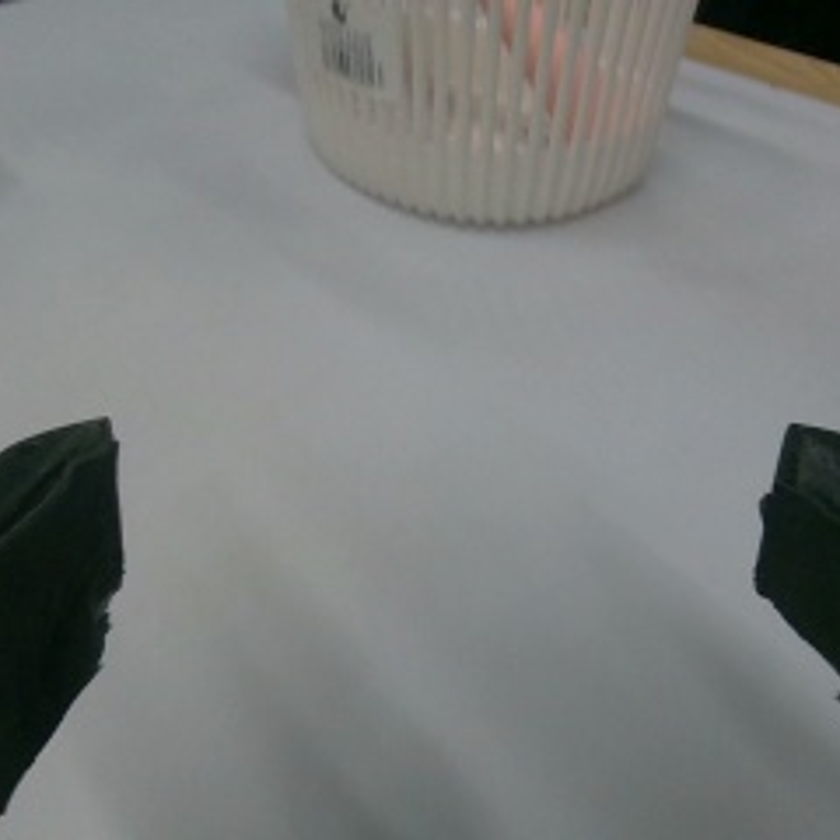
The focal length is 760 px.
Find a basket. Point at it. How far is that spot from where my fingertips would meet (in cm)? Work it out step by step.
Where the fingertips would meet: at (423, 463), depth ≈ 11.2 cm
Basket: at (488, 96), depth ≈ 23.6 cm
Forward = object depth - fingertip depth = 23.6 - 11.2 = 12.4 cm
Right of the fingertips ≈ 3.0 cm
Down from the fingertips ≈ -10.7 cm
Distance = sqrt(forward^2 + right^2 + down^2) = sqrt(12.4^2 + 3.0^2 + (-10.7)^2) = 16.7 cm
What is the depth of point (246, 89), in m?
0.373
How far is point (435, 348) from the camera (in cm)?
23.4
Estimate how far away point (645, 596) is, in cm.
17.2
